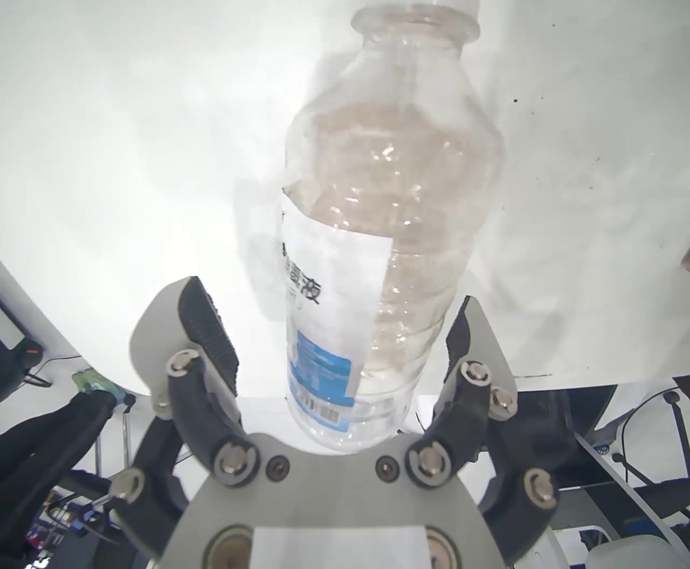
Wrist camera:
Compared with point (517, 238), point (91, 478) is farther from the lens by 38.7 inches.
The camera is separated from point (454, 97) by 3.4 inches.
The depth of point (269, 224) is 5.2 inches.
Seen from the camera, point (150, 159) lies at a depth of 4.6 inches.
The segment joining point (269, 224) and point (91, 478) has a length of 69.5 inches.
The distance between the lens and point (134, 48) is 3.6 inches.
